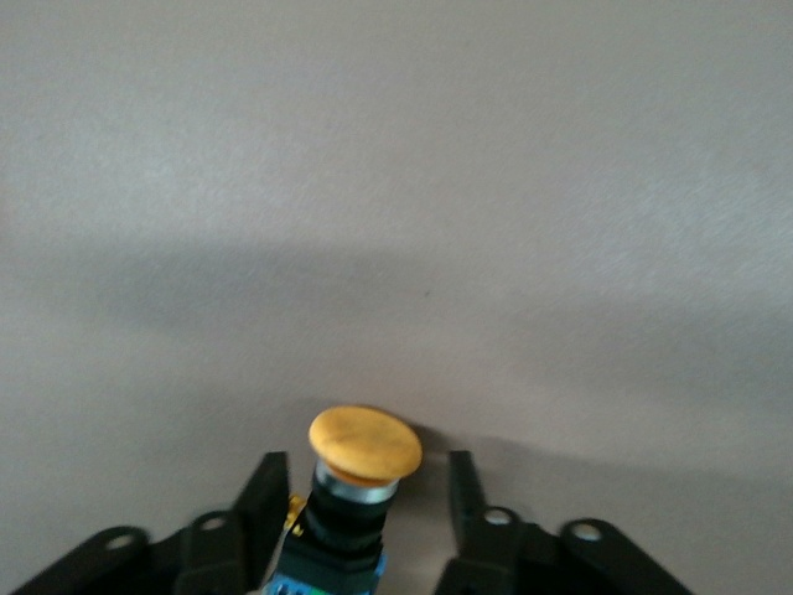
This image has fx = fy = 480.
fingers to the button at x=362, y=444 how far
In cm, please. About 1.6 cm
